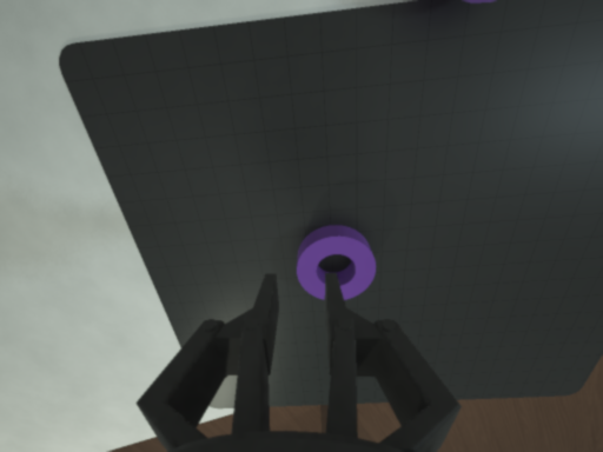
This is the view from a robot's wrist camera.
Q1. Guess how far the spot at (207, 413) is from the lens. (in cm) Number only.
A1. 34.1

Q2. Work out which of the spot at (10, 173) and the spot at (4, 30) is closer to the camera.
A2. spot at (4, 30)

Q3. How far into the scene is the spot at (75, 128), counting from the camera? (in cm) Number only.
A3. 18.6

